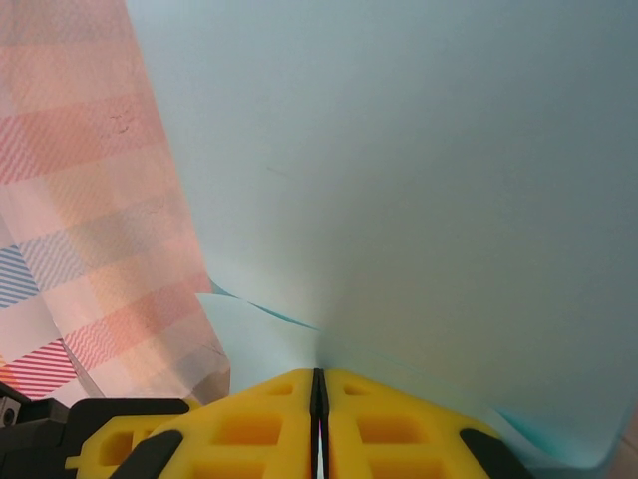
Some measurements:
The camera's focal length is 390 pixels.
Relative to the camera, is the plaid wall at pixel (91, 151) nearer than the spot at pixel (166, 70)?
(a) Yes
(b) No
(b) No
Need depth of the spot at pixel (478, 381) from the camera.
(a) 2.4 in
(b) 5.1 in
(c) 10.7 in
(a) 2.4 in
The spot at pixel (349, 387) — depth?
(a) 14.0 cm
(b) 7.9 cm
(b) 7.9 cm
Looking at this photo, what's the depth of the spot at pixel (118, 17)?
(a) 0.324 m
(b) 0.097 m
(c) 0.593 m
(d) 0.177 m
(b) 0.097 m
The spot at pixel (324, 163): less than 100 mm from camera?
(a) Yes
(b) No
(a) Yes
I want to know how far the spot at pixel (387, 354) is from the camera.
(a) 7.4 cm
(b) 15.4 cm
(a) 7.4 cm
